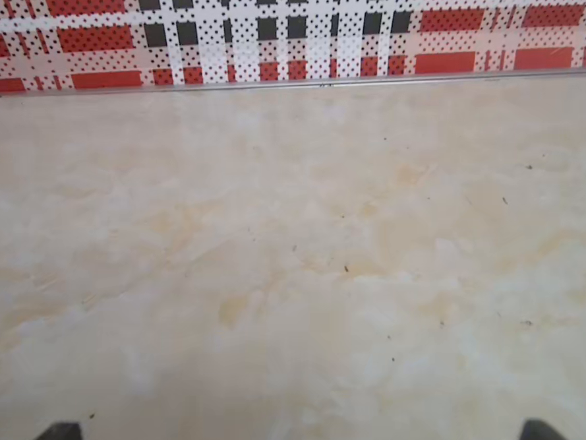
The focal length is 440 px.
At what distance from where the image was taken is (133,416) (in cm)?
21.1

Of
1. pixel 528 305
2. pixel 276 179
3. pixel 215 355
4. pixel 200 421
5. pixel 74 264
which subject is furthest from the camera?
pixel 276 179

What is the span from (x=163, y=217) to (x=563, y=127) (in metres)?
0.336

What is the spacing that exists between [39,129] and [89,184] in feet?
0.306

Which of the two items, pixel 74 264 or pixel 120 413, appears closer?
pixel 120 413

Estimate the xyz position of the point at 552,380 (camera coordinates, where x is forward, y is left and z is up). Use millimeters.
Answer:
(223, -128, -73)

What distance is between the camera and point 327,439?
0.204 m

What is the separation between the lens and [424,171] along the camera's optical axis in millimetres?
336

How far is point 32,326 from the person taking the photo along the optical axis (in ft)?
0.799

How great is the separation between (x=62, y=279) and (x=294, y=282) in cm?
13.6

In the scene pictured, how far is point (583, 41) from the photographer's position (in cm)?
49.3

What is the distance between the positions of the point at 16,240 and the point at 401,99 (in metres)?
0.323

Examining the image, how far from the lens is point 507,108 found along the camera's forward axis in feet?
1.303

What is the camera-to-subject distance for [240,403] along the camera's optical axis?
8.45 inches

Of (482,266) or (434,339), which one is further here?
(482,266)

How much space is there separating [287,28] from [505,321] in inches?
13.13

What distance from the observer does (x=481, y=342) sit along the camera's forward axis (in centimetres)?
23.7

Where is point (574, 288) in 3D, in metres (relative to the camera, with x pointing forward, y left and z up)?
(0.261, -0.164, -0.037)

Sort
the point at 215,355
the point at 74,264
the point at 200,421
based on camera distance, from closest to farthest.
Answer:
the point at 200,421, the point at 215,355, the point at 74,264

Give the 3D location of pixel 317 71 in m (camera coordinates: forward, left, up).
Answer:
(0.483, -0.027, 0.153)

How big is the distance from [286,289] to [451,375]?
0.314ft

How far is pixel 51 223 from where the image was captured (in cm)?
29.8

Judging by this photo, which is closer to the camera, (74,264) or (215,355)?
(215,355)
